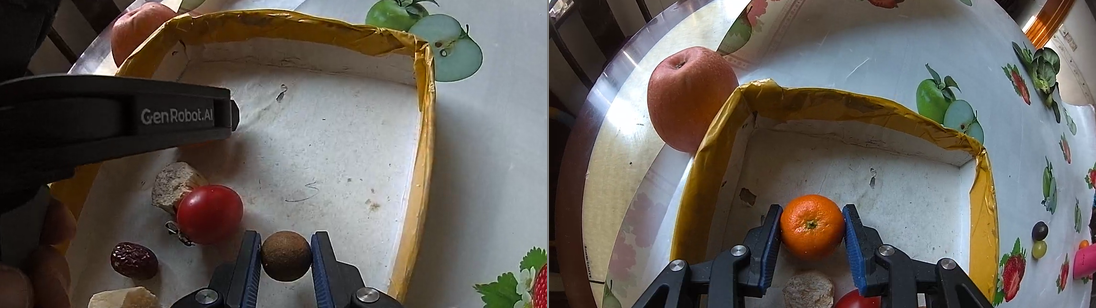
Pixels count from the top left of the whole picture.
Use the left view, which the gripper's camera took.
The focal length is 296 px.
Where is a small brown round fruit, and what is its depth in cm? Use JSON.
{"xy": [286, 254], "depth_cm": 10.4}
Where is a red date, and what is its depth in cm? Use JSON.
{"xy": [133, 260], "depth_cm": 13.9}
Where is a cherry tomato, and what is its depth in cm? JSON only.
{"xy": [210, 214], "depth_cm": 13.4}
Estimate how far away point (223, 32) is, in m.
0.19
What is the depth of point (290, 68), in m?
0.19
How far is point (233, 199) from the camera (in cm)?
14.0
